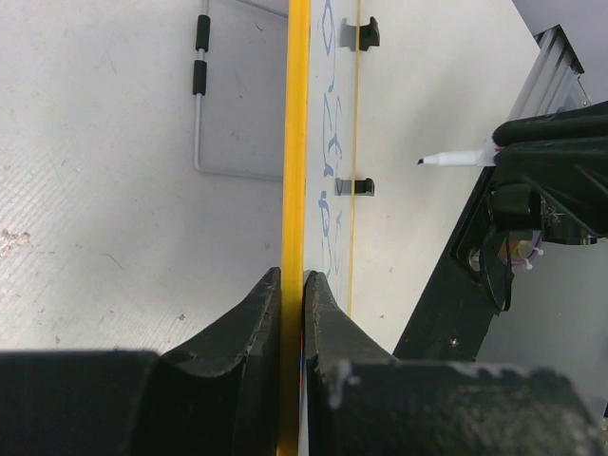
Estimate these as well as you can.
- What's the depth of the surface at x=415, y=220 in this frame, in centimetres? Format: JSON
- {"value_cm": 46.5}
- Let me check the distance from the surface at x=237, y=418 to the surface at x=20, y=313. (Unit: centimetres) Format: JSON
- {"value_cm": 28.8}
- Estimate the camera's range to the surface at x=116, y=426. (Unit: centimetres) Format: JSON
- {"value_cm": 3.0}
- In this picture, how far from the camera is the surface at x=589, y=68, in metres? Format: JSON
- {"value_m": 0.641}
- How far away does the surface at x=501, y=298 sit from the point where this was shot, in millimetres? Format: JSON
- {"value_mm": 538}
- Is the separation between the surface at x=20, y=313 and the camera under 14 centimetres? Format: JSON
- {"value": false}
